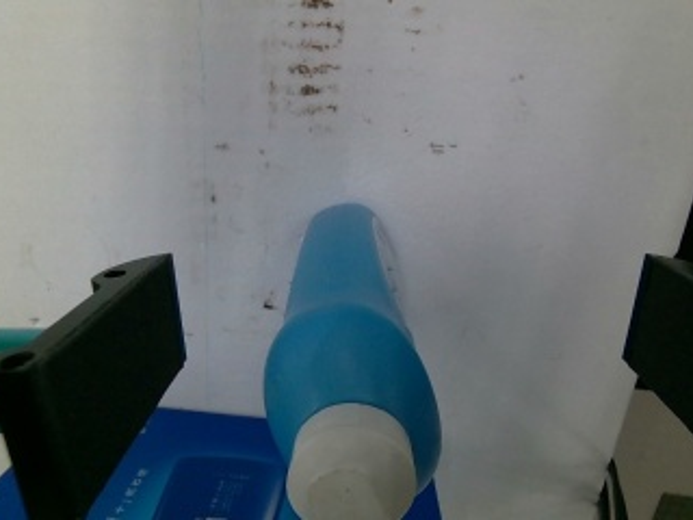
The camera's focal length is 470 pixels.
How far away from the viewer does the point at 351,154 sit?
approx. 27.9 cm
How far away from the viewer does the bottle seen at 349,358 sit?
approx. 13.1 cm
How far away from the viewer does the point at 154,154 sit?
approx. 28.1 cm
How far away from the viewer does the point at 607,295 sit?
approx. 30.3 cm
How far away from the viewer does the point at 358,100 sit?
approx. 26.9 cm
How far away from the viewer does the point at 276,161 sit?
approx. 28.1 cm
